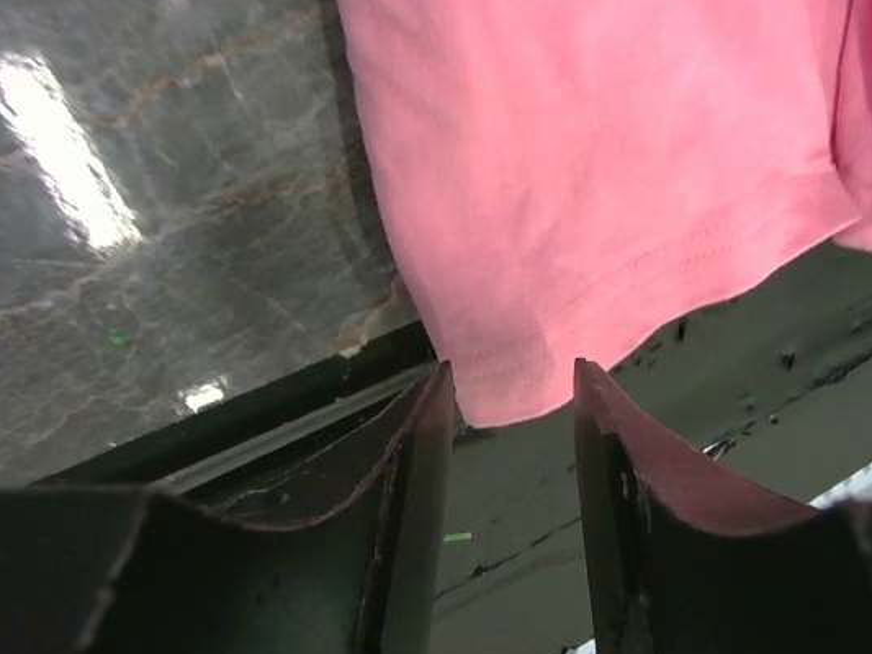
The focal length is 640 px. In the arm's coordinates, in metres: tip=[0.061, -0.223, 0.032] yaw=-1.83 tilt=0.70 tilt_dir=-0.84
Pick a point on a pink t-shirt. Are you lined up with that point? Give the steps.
Pink t-shirt: at (640, 120)
Going straight down, the gripper lands at: (493, 363)
Offset right in the image ≈ 0.043 m
Offset up in the image ≈ 0.057 m
Image right, in the arm's axes = (cos(yaw), sin(yaw)) = (cos(-1.83), sin(-1.83)) = (-0.256, -0.967)
Image up, in the arm's axes = (-sin(yaw), cos(yaw)) = (0.967, -0.256)
Move = offset right · image right + offset up · image up = 0.043 · (-0.256, -0.967) + 0.057 · (0.967, -0.256) = (0.044, -0.056) m
New position = tip + move = (0.061, -0.223) + (0.044, -0.056) = (0.105, -0.279) m
Length of the move = √(0.044² + (-0.056)²) = 0.071 m
Lined up (within 0.02 m)? 0.071 ≥ 0.02, so no
